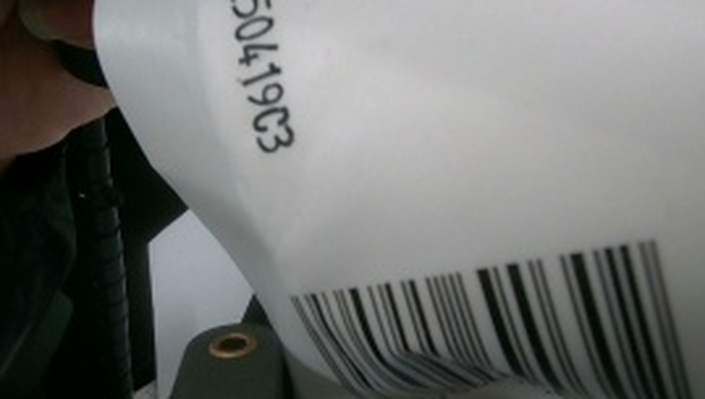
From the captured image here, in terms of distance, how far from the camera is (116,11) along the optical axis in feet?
0.233

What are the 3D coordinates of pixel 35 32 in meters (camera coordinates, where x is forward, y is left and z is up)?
(0.136, 0.073, 0.038)

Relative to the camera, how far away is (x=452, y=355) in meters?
0.060

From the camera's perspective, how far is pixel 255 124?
62 mm

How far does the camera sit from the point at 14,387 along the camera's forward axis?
28.2cm

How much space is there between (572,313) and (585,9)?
2.8 cm

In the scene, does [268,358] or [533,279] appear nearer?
[533,279]

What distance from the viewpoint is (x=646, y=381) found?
55mm

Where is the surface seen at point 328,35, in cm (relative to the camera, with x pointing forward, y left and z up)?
(5.9, 0.2, 1.7)

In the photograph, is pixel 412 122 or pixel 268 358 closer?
pixel 412 122

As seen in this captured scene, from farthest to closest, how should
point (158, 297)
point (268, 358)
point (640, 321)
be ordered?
point (158, 297) > point (268, 358) > point (640, 321)

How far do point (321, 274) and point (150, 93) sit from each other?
1.19 inches

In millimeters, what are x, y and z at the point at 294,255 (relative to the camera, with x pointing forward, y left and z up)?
(63, 6, -6)

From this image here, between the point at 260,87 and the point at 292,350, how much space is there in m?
0.034

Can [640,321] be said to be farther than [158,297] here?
No

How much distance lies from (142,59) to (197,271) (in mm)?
335

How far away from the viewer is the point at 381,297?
60 mm

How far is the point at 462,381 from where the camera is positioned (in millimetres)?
65

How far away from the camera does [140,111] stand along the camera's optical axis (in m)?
0.072

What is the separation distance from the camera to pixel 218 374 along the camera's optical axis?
0.238 ft

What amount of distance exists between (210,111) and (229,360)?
0.033 metres

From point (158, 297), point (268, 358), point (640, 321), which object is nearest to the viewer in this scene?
point (640, 321)
